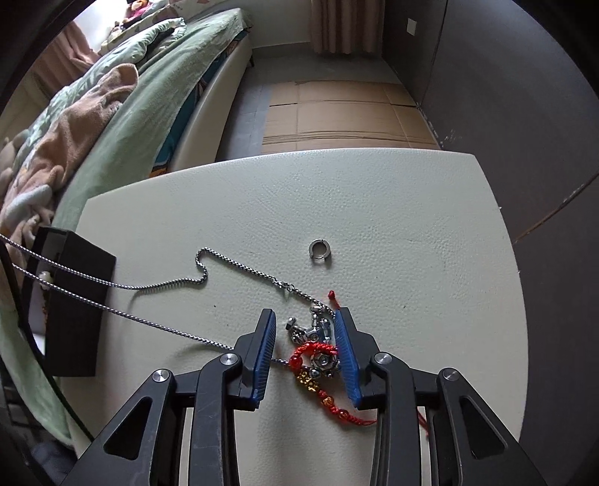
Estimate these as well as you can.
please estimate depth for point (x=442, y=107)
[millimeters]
601

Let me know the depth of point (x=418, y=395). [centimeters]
6.3

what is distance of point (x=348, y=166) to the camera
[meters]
0.161

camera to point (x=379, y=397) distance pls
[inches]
2.5

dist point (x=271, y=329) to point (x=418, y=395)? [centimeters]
7.2

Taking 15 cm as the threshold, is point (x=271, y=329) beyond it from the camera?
no

